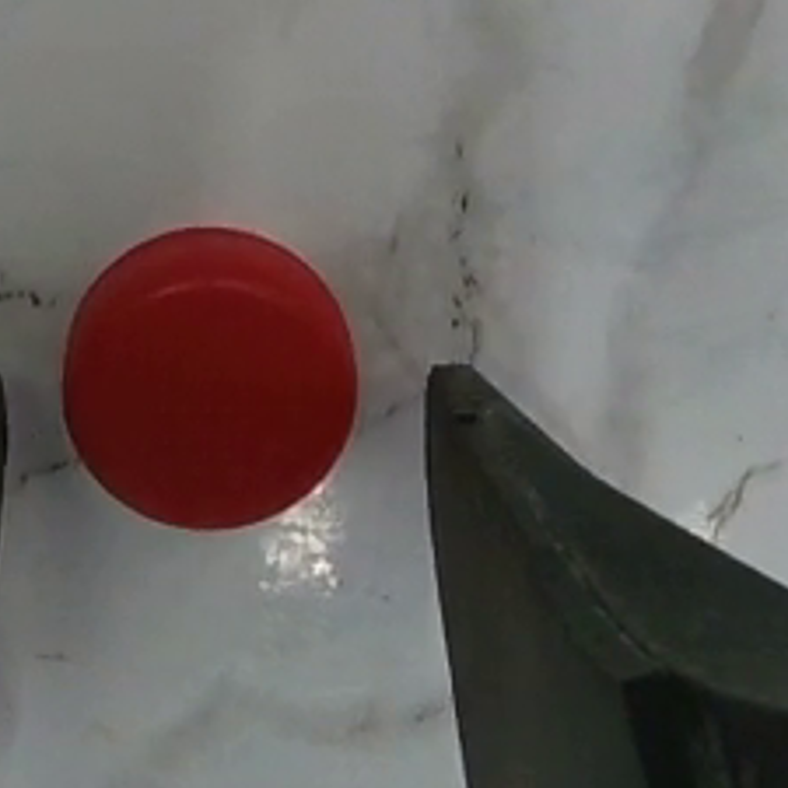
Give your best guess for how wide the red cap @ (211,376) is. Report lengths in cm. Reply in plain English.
The red cap @ (211,376) has a width of 3.1 cm.
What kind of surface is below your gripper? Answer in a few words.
A shiny white marble-look surface
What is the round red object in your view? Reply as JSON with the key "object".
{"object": "a round red disc that looks like a plastic cap"}
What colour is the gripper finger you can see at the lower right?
Dark grey or black
